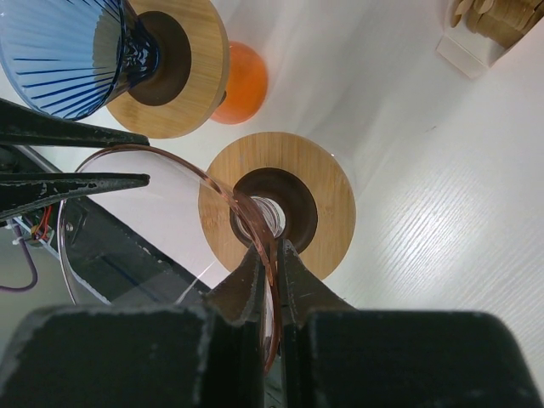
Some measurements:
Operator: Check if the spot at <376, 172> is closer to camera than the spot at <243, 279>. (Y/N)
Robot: N.
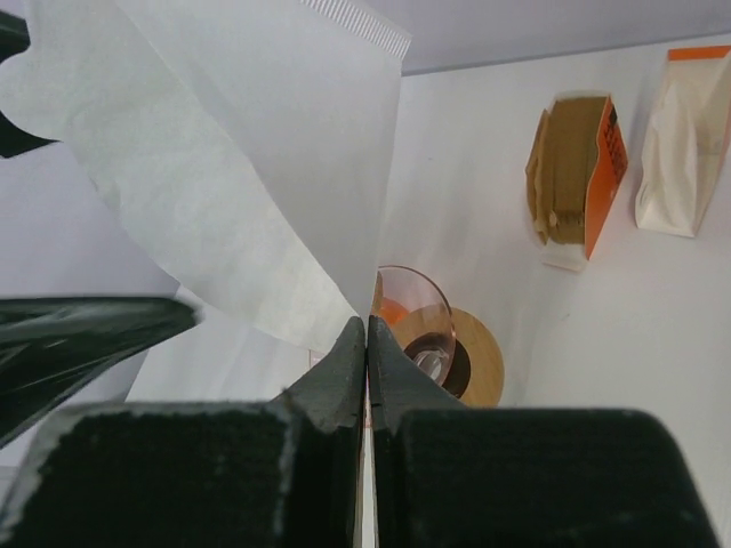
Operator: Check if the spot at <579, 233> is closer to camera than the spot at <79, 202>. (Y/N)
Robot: Y.
